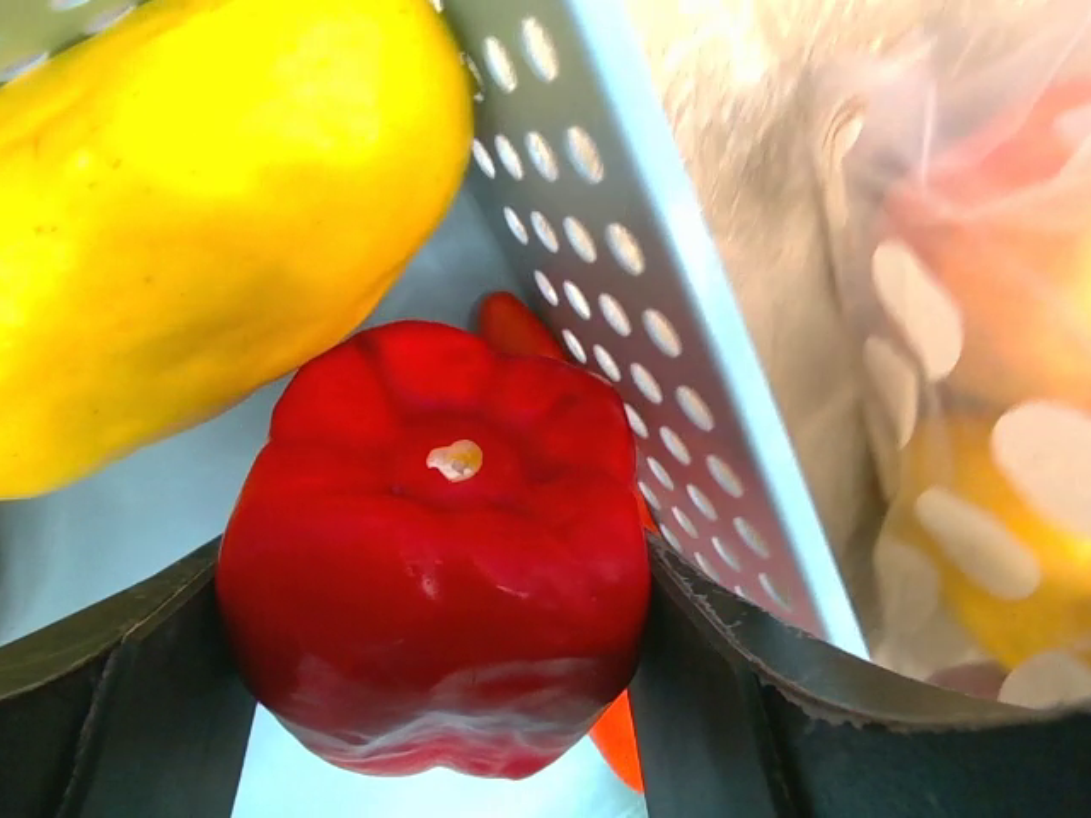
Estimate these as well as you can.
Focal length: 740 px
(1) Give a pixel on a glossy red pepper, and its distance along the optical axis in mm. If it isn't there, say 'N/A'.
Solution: x=433, y=529, 98 mm
